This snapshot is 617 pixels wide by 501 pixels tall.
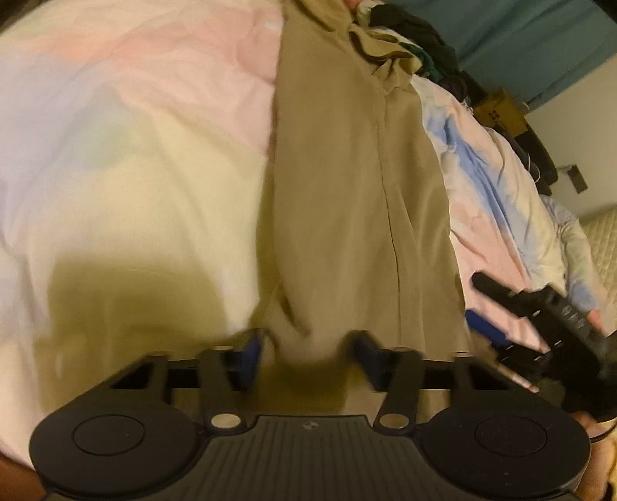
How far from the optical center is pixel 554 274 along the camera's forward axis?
55.1 cm

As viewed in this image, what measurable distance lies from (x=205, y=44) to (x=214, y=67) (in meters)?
0.04

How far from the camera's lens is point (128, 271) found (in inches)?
4.50

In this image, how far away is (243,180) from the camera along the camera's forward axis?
0.17m

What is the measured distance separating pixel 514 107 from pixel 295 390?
1.75 m

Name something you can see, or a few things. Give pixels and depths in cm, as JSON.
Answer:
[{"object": "pastel bedspread", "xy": [135, 154], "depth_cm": 13.0}]

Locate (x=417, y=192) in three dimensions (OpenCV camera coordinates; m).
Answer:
(0.099, -0.069, 0.252)

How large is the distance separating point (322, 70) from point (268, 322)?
0.25m

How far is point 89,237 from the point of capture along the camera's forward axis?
0.10m

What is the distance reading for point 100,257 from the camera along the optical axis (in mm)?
107

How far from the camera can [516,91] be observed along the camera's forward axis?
116.5 cm

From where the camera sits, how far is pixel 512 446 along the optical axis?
41 mm

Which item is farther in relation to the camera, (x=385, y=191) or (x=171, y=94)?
(x=385, y=191)

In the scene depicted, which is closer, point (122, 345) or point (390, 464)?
point (390, 464)

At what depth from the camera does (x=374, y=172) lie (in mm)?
223

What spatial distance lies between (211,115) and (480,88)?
1761 mm

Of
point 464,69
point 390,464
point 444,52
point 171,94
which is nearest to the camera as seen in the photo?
point 390,464

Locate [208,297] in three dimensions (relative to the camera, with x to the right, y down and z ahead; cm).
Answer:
(-5.2, 1.6, 13.5)
